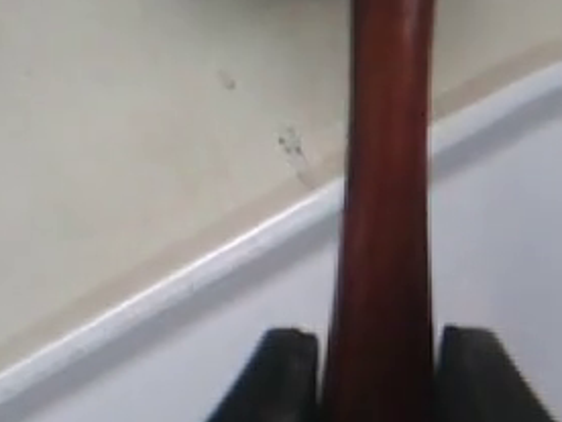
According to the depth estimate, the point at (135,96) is 0.234 m from the camera.
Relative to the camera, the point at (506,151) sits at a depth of 0.256 m.
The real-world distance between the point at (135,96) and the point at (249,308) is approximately 0.060 m.
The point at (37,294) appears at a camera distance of 0.245 m.
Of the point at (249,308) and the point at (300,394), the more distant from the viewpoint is the point at (249,308).
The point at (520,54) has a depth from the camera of 0.250 m.
